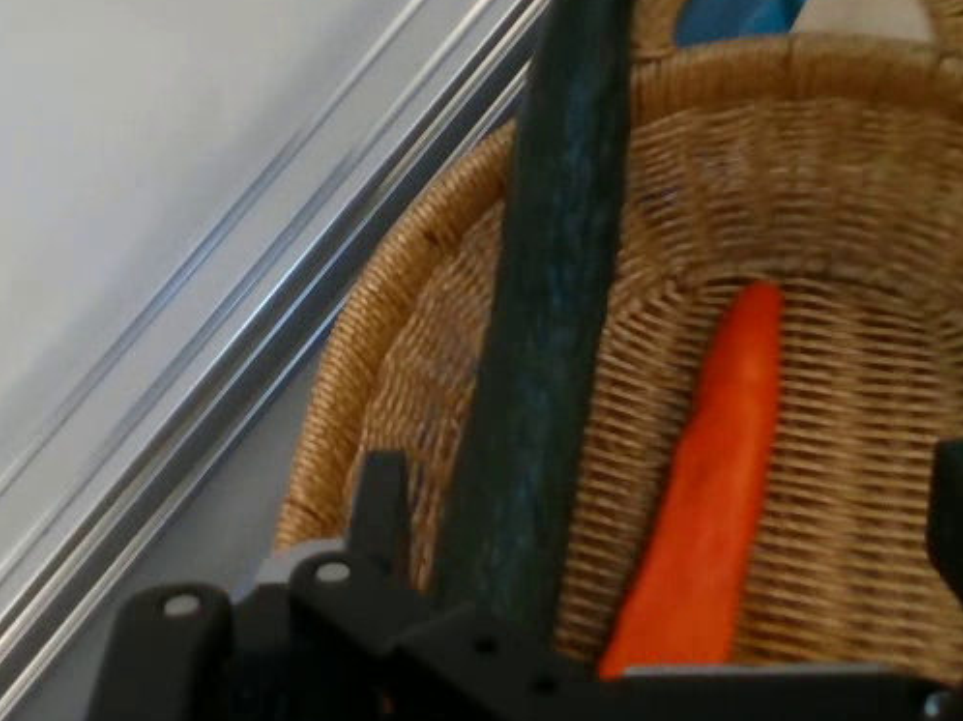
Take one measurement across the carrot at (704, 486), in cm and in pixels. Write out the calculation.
Actual span ≈ 2.7 cm
Edges: (671, 475), (761, 506)
Apparent span = sqrt((761 - 671)^2 + (506 - 475)^2) = 95 px
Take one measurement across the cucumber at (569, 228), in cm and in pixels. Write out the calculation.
Actual span ≈ 3.4 cm
Edges: (504, 218), (618, 237)
Apparent span = sqrt((618 - 504)^2 + (237 - 218)^2) = 116 px
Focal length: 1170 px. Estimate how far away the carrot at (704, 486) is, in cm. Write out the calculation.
Depth = focal length * actual span / apparent span = 1170 * 2.7 / 95 = 33.3 cm
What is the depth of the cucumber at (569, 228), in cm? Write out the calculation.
Depth = focal length * actual span / apparent span = 1170 * 3.4 / 116 = 34.3 cm
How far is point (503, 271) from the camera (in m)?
0.348
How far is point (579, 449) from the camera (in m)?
0.337
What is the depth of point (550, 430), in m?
0.332
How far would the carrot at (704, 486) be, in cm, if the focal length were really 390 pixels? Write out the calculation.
Depth = focal length * actual span / apparent span = 390 * 2.7 / 95 = 11.1 cm
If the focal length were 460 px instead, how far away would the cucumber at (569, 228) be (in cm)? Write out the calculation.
Depth = focal length * actual span / apparent span = 460 * 3.4 / 116 = 13.5 cm
